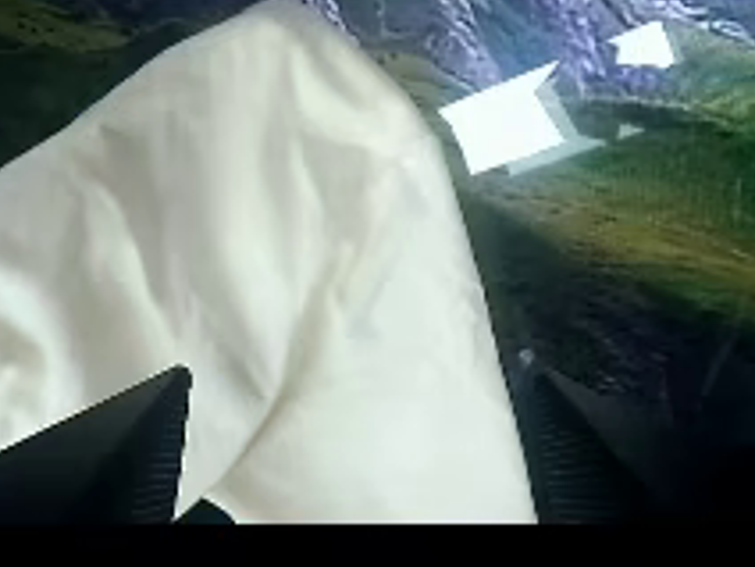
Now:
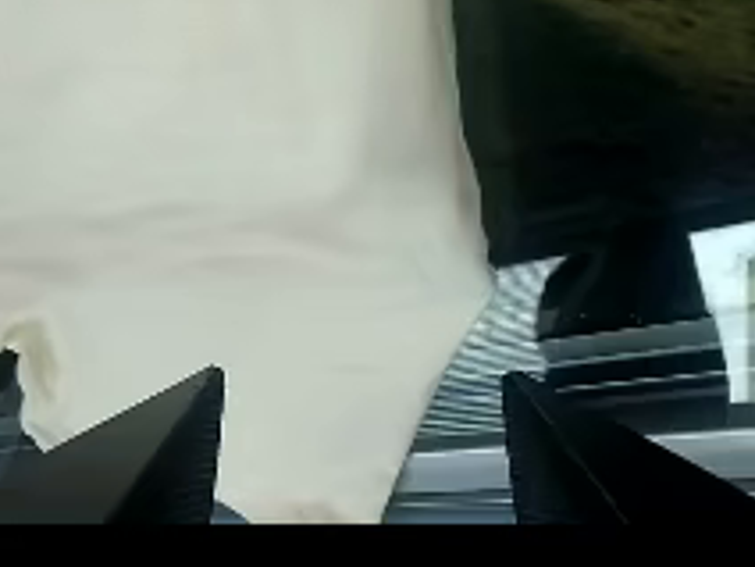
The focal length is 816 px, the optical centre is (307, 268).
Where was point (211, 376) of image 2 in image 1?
on the gripper
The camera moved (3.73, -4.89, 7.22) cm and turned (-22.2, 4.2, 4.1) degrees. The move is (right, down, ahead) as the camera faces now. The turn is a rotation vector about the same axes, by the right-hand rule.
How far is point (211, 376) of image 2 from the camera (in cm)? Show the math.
Same point in image 1: it moves with the camera, so can't triangulate
Depth by eye: about 15.9 cm
